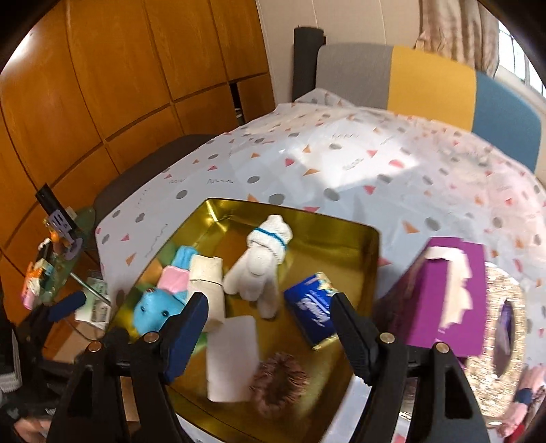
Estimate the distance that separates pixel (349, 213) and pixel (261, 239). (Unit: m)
That's roughly 0.169 m.
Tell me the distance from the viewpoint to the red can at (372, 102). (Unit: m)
This image doesn't seem to have a red can in it.
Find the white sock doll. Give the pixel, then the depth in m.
(262, 265), 0.243 m
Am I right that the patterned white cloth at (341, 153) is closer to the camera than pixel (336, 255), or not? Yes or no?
no
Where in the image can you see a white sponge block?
(232, 354)
